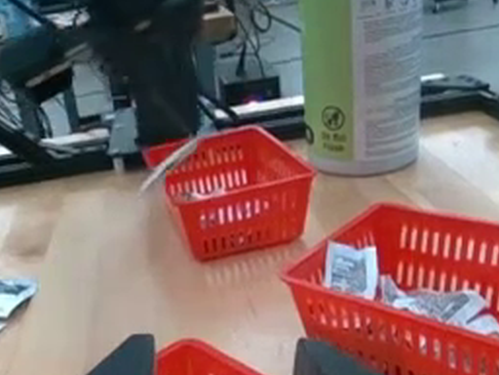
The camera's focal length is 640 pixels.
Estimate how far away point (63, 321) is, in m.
0.456
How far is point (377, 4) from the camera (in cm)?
52.9
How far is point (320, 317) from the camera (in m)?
0.356
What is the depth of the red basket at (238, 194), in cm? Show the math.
Real span ≈ 11.2 cm
Edge pixels: (171, 207), (315, 173)
Span in the image = √((315 − 171)² + (207 − 173)²) = 148 px
Distance = focal length × real span ÷ span in the image = 640 × 11.2 ÷ 148 = 48.4 cm
